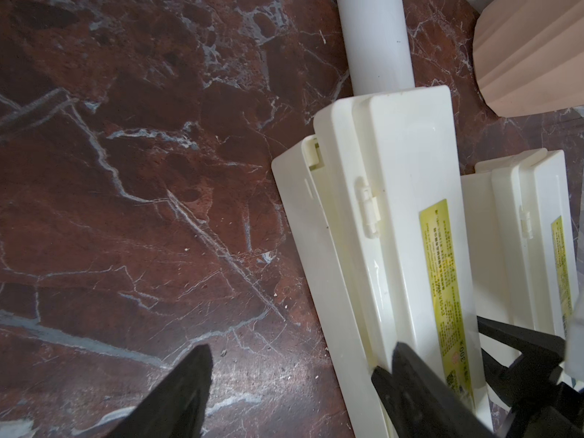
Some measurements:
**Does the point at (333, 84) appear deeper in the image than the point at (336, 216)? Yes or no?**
Yes

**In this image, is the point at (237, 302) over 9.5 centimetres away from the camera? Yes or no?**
Yes

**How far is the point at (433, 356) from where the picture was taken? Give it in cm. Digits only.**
16.1

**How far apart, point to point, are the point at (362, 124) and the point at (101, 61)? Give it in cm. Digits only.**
17.3

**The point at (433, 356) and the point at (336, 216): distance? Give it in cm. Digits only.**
11.1

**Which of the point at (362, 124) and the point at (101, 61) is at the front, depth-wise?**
point at (362, 124)

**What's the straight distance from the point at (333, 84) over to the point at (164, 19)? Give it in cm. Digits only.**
14.7

